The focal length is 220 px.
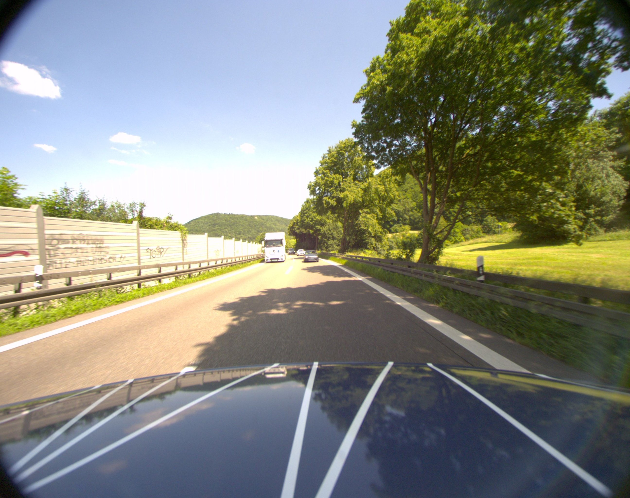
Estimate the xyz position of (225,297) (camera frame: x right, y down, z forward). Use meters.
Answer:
(-3.40, 1.71, 8.28)

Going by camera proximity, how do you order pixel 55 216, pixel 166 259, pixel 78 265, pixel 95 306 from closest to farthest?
pixel 95 306 < pixel 78 265 < pixel 55 216 < pixel 166 259

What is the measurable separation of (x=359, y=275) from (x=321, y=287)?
164 inches

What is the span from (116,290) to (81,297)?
1158mm

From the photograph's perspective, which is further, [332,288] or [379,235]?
[379,235]

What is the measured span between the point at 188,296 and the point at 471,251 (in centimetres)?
3804

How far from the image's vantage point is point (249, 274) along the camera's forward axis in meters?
16.1

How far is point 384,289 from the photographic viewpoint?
8.43 metres

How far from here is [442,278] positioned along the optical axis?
636 centimetres

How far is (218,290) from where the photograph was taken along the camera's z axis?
9.90 meters

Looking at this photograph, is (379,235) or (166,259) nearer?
(166,259)

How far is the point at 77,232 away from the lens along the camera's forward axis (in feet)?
27.1

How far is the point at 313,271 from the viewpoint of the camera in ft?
53.2

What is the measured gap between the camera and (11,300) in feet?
18.3

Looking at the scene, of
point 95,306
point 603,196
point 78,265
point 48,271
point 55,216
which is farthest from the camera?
point 603,196

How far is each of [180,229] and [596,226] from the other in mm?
38990

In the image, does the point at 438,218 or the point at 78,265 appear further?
the point at 438,218

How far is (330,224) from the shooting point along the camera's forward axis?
56.2 metres

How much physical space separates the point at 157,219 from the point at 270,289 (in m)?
11.2

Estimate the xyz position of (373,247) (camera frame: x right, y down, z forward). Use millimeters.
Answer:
(8873, -565, 34140)

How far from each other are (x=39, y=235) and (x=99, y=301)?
2.77m

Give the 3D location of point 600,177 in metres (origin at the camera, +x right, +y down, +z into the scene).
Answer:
(33.49, -8.73, 26.04)

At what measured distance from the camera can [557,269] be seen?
43.8 feet
